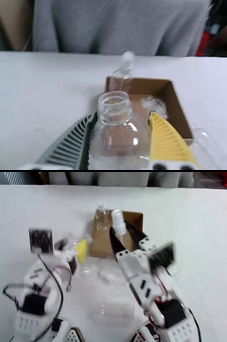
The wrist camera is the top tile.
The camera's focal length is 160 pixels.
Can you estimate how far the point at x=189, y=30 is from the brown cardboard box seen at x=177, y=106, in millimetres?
287 millimetres

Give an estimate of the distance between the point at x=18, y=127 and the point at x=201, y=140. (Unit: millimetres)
375 millimetres

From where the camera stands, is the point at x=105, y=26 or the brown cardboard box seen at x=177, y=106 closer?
the brown cardboard box seen at x=177, y=106

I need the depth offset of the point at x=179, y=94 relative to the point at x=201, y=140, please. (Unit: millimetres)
72 millimetres

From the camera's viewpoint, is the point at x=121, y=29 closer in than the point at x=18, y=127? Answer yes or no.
no

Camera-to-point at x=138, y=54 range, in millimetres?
536 millimetres

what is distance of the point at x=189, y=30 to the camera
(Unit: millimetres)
510 millimetres

